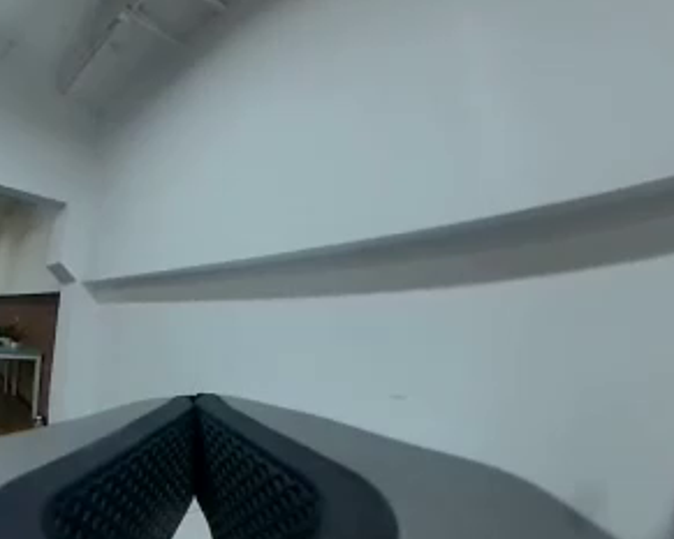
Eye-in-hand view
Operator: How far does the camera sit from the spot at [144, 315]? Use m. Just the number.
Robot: 1.96
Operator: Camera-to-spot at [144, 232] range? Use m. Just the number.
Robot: 1.81
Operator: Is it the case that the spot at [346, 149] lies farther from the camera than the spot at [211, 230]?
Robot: no
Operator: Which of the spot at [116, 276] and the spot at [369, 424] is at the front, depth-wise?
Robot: spot at [369, 424]
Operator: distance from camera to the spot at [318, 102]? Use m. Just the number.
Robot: 1.31
